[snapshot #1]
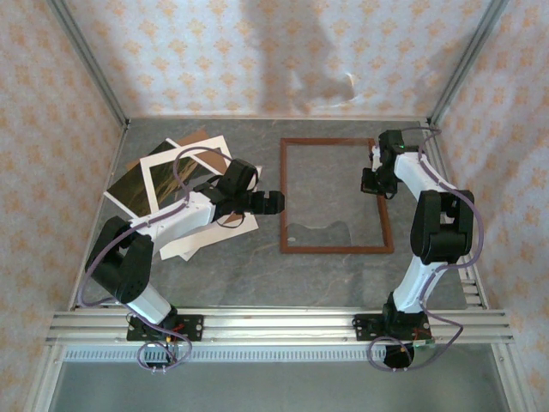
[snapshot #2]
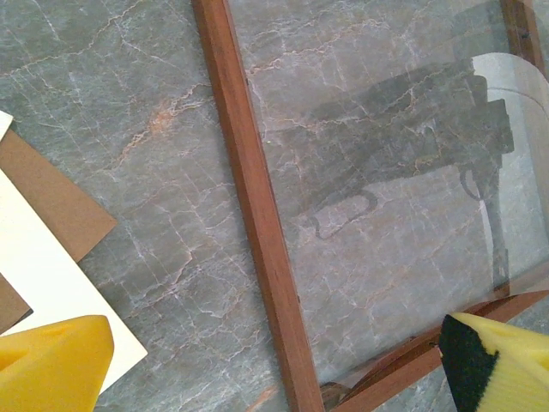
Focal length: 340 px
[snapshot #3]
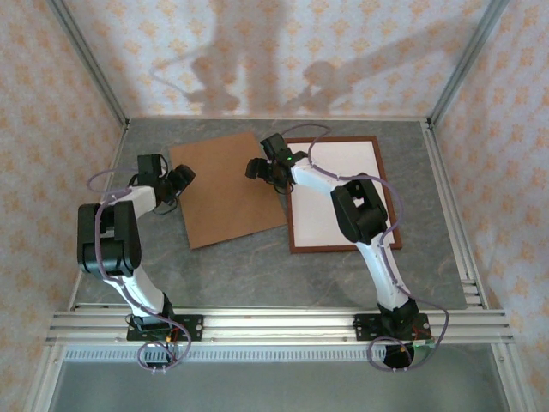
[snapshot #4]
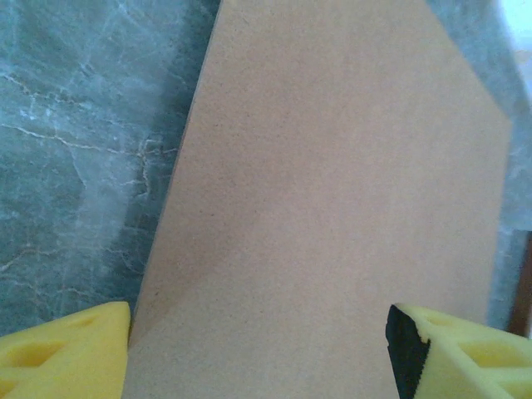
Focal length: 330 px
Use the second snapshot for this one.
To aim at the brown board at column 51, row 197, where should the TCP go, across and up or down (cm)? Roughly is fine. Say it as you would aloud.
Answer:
Left: ten centimetres, up: one centimetre
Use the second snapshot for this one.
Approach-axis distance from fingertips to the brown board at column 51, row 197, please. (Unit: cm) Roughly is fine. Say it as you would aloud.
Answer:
Seven centimetres
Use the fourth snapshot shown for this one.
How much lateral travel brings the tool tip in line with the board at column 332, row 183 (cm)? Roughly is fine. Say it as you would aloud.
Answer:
Right: three centimetres
